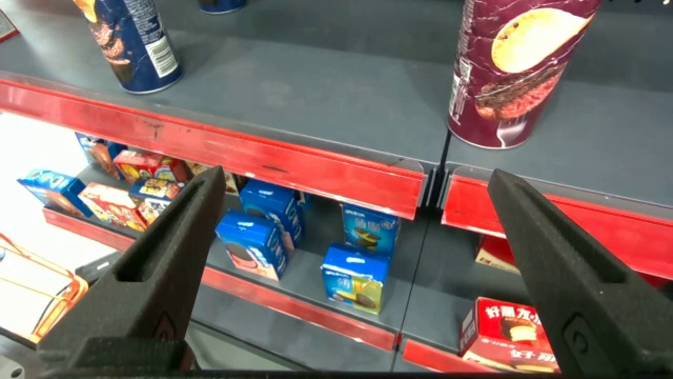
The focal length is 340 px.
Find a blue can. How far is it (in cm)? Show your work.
Position in the image: (124, 21)
Endpoints: (103, 53), (161, 22)
Size in the image = sqrt((161 - 103)^2 + (53 - 22)^2) = 66 px
Physical size ≈ 6.1 cm
Depth = focal length * physical size / size in the image = 340 * 6.1 / 66 = 31.4 cm
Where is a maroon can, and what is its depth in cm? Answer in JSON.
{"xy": [519, 35], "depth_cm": 19.8}
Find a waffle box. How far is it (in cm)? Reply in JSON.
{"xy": [55, 187], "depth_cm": 71.0}
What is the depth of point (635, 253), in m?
0.23
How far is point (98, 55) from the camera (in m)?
0.41
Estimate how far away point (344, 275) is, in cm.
52.9
